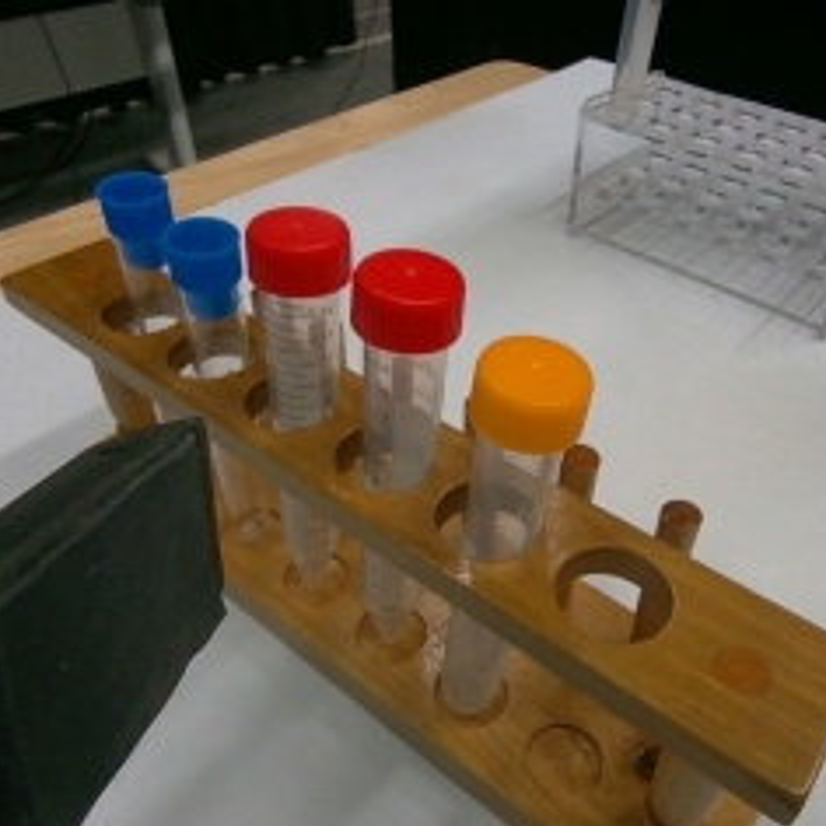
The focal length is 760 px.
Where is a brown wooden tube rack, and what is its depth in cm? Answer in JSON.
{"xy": [726, 687], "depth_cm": 13.2}
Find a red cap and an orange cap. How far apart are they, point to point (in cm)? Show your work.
Red cap: pixel (407, 281), depth ≈ 14.0 cm
Orange cap: pixel (530, 379), depth ≈ 13.0 cm
Offset in the image plane ≈ 2.9 cm
Depth offset = 14.0 − 13.0 = 1.0 cm
Straight-line distance = √(offset in the image plane² + depth offset²) = √(2.9² + 1.0²) = 3.1 cm
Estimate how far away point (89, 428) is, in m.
0.294
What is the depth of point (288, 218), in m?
0.156
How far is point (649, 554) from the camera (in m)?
0.153
